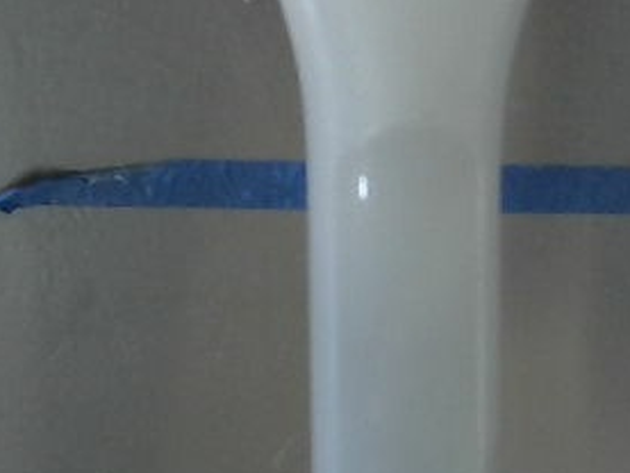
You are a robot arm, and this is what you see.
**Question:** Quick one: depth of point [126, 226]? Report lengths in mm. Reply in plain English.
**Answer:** I'd estimate 196 millimeters.

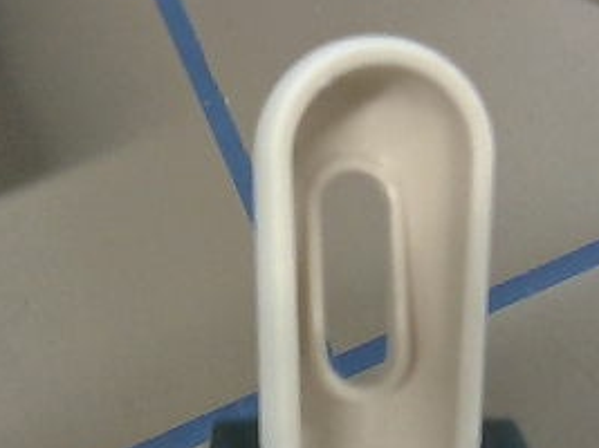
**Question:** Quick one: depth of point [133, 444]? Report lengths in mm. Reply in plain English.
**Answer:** I'd estimate 381 millimeters.

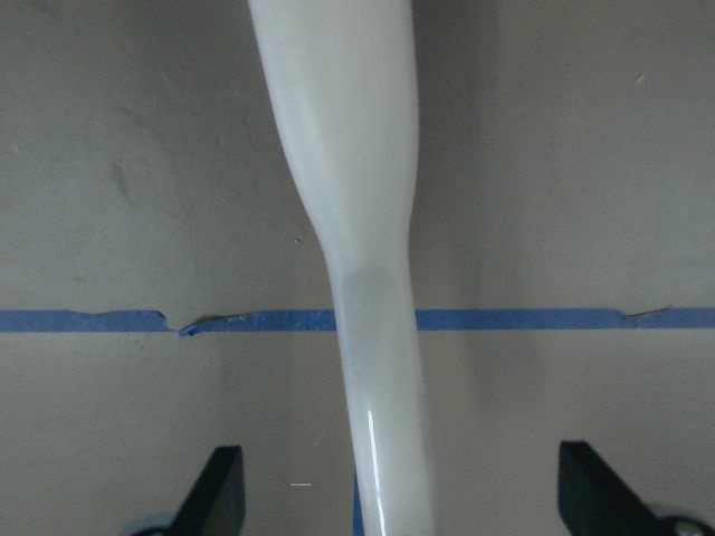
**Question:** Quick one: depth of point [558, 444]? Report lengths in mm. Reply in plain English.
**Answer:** I'd estimate 246 millimeters.

